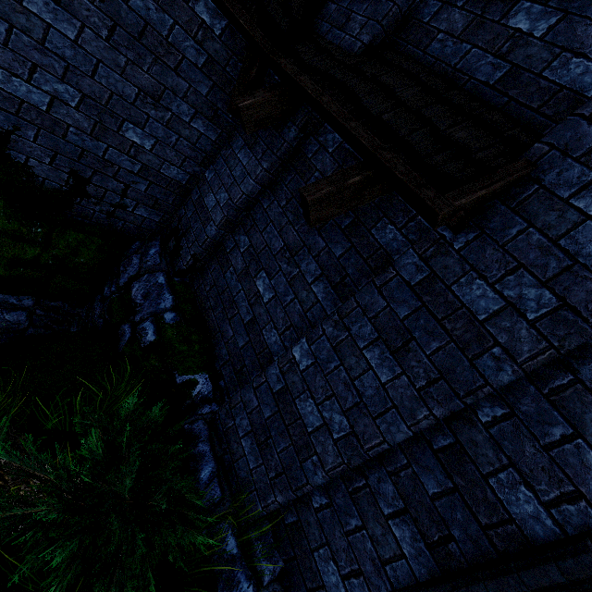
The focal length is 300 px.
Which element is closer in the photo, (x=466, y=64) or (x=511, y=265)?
(x=511, y=265)

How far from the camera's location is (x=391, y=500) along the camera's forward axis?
6.87 feet

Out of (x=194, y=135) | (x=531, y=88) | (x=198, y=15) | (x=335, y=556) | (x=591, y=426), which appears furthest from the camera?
(x=194, y=135)

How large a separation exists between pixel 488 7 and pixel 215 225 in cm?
317

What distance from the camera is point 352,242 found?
8.77 feet

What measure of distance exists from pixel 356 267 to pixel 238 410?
1.76 meters

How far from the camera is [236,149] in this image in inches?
146

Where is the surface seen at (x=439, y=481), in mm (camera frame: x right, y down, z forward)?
(943, 1216, 1940)

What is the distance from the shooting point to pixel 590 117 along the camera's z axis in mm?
1643

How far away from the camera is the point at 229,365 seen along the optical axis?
132 inches

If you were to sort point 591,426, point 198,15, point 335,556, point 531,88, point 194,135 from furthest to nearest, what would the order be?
point 194,135, point 198,15, point 335,556, point 531,88, point 591,426

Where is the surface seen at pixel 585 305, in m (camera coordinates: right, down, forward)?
(1.48, 0.05, 1.52)

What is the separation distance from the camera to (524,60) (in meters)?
2.09

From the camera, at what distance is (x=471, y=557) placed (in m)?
1.77

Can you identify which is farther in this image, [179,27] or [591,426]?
[179,27]

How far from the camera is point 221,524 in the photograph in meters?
2.51

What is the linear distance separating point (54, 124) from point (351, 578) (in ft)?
16.4

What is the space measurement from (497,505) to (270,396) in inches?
67.5

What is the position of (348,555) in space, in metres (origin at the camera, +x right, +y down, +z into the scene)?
(0.39, 1.93, 2.20)

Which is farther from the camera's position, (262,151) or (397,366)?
(262,151)

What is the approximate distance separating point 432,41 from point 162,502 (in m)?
4.17

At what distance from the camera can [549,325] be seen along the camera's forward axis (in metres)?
1.59

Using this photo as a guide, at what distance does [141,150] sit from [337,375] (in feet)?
11.8
